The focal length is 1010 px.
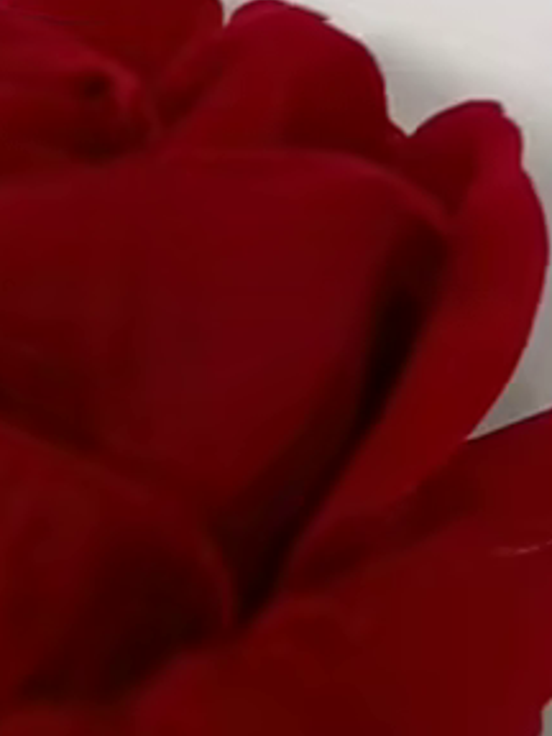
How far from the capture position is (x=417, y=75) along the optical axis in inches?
3.80

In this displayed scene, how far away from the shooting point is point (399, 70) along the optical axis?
0.097 m

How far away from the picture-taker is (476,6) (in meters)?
0.093

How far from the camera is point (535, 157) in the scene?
0.094 m

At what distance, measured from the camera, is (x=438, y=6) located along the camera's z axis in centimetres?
9.5
